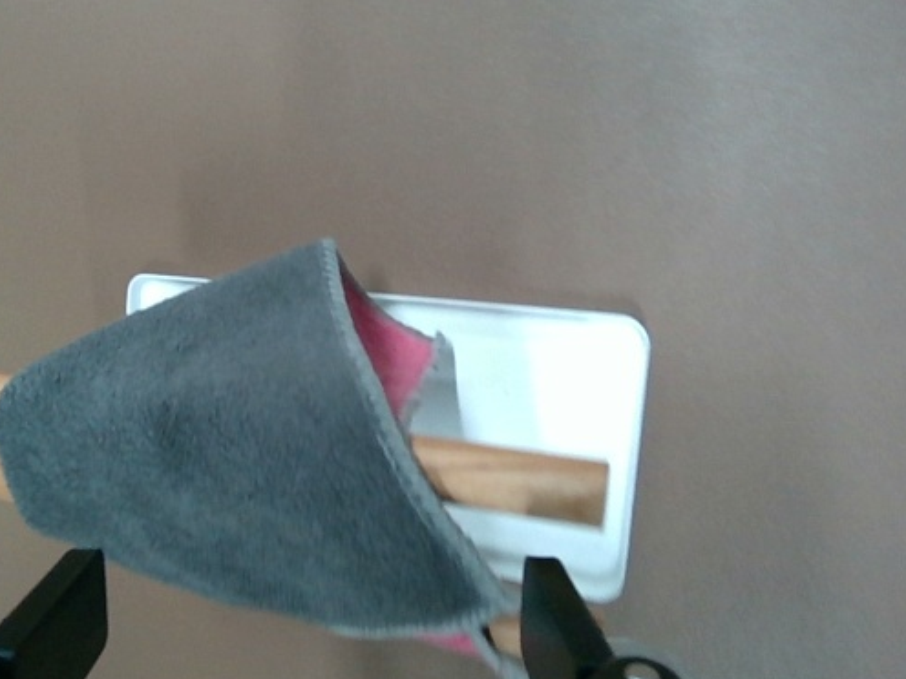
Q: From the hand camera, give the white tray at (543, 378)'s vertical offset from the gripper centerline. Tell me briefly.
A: Around 3.3 cm up, I think.
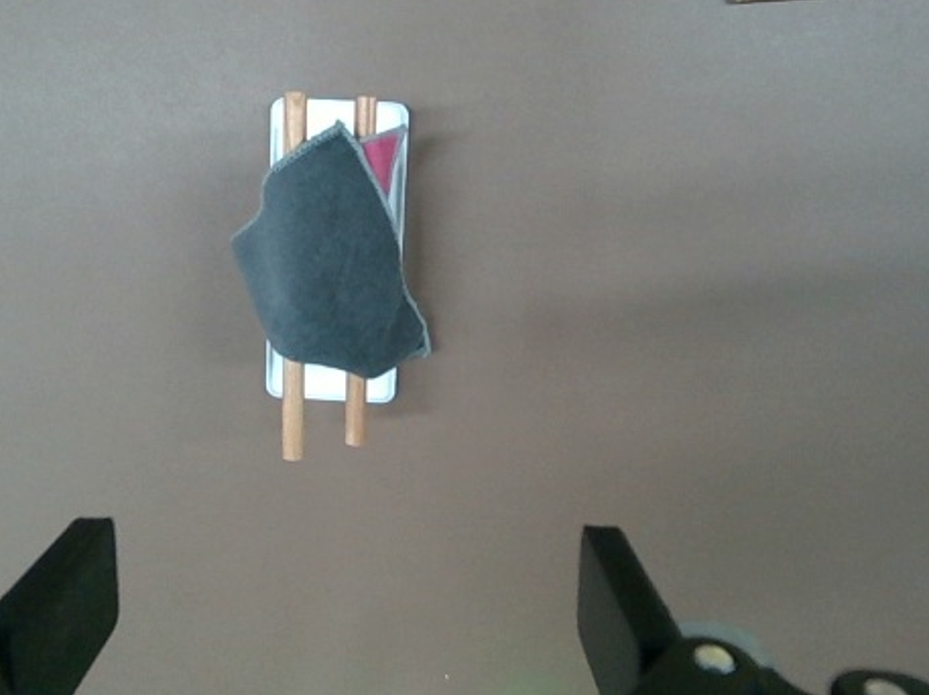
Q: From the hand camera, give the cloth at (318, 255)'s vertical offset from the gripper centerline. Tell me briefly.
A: Around 4.4 cm up, I think.
